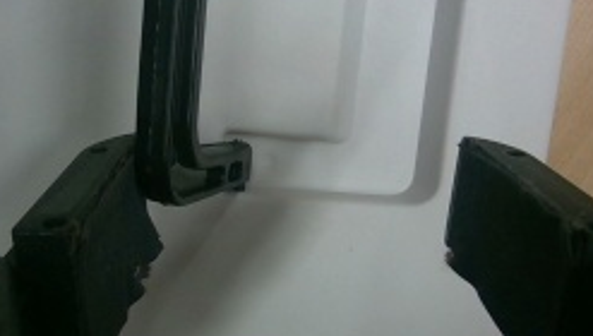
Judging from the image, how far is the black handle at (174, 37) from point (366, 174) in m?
0.081
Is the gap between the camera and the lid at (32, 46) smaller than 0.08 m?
Nope
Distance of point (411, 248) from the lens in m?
0.145
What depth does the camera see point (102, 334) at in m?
0.071
